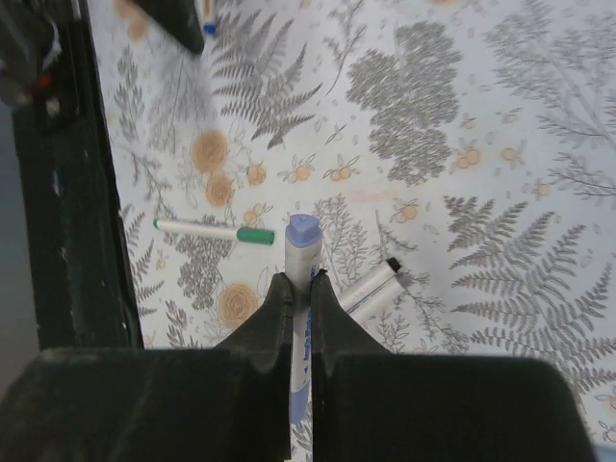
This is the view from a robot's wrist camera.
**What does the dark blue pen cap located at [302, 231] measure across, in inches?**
0.5 in

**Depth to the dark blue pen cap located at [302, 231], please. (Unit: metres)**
0.130 m

